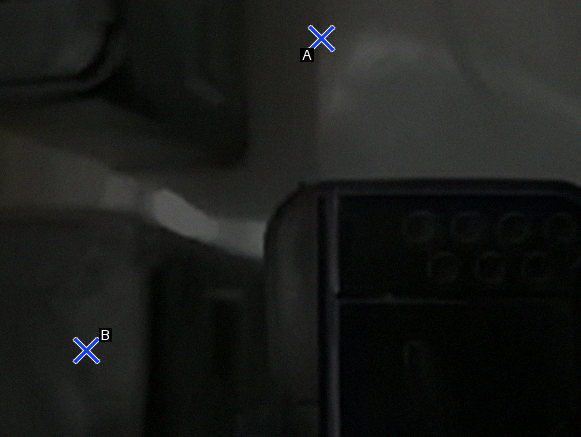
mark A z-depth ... 0.187 metres
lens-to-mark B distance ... 0.115 metres
